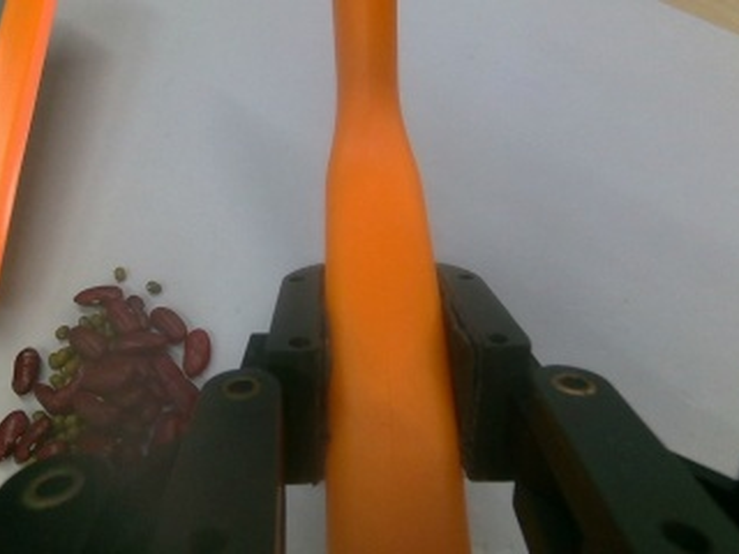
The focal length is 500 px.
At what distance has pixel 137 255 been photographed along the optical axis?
17.7cm

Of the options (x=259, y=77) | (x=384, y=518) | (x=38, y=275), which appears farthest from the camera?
(x=259, y=77)

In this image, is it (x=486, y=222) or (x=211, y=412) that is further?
(x=486, y=222)

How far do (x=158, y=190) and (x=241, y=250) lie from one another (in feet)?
0.151

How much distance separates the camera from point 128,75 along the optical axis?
22.7 centimetres

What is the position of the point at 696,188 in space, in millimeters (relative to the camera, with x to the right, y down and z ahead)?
(123, -34, 198)

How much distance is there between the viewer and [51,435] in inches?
5.59

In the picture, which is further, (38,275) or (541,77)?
(541,77)

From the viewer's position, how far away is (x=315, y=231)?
0.184 meters

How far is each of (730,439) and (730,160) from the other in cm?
11.3

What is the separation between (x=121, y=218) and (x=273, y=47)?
0.113 meters

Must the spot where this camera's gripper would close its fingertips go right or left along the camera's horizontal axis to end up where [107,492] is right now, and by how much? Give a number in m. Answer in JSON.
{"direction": "left", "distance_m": 0.030}

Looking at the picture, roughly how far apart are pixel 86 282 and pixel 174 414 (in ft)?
0.206

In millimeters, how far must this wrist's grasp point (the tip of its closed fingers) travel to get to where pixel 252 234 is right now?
86

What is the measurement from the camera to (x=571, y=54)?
0.772 feet

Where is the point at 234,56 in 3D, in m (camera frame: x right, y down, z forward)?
(-0.064, -0.105, 0.233)

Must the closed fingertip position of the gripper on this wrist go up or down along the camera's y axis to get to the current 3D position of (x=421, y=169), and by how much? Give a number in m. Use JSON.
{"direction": "up", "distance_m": 0.049}

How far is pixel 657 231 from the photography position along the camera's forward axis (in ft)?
0.616

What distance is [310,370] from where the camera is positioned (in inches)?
2.99

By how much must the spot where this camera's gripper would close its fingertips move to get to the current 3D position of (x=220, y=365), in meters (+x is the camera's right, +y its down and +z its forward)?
(-0.048, 0.022, 0.045)

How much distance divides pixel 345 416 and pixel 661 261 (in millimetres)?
148

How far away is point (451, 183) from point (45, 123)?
0.583 ft

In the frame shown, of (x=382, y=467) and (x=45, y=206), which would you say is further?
(x=45, y=206)

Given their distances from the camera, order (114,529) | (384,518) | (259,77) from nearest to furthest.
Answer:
(114,529) → (384,518) → (259,77)

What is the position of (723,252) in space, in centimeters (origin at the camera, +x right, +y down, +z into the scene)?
(12.3, -0.9, 18.4)

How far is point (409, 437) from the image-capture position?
7.8 cm

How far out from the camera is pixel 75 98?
0.218 meters
